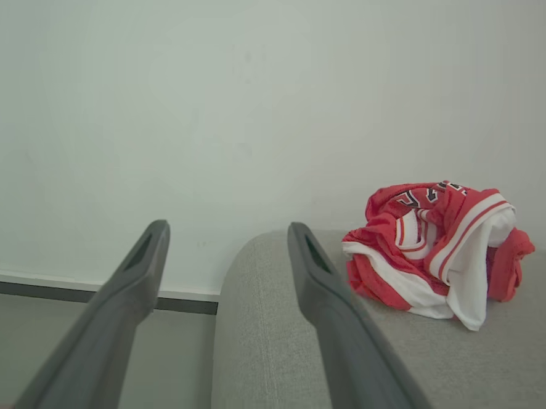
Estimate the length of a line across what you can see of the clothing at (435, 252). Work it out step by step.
True span: about 13.8 cm
Edges: (418, 314), (455, 184)
Apparent span = sqrt((455 - 418)^2 + (314 - 184)^2) = 135 px
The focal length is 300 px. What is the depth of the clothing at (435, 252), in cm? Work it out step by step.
Depth = focal length * true span / apparent span = 300 * 13.8 / 135 = 30.7 cm
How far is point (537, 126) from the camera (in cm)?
54.7
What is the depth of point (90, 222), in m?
0.63
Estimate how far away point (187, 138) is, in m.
0.56
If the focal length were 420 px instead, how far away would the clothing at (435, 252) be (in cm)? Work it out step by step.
Depth = focal length * true span / apparent span = 420 * 13.8 / 135 = 42.9 cm
